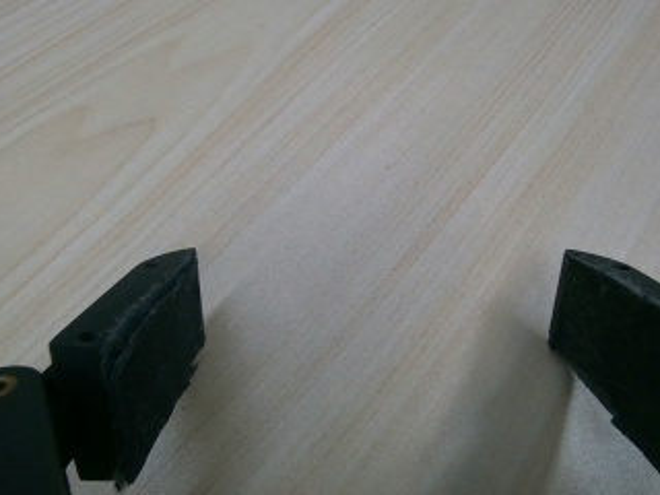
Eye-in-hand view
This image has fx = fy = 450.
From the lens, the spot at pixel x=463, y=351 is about 4.1 in away.
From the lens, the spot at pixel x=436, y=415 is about 3.8 in away.
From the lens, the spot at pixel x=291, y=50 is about 6.0 in away.
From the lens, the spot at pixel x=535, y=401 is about 3.9 in away.
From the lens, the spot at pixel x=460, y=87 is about 5.6 in away.
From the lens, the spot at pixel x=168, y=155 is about 5.2 in away.
